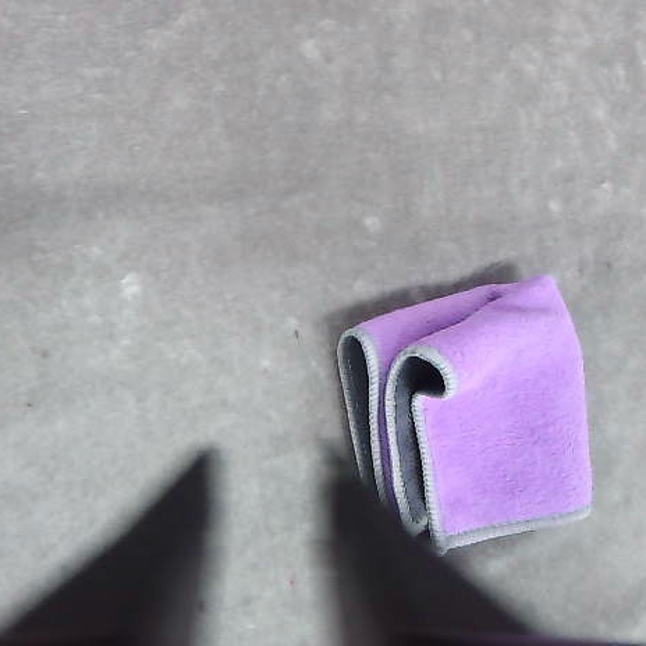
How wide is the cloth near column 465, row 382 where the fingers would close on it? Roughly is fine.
I'd put it at 12 centimeters.
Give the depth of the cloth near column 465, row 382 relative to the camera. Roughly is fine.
Close to 28 centimeters.
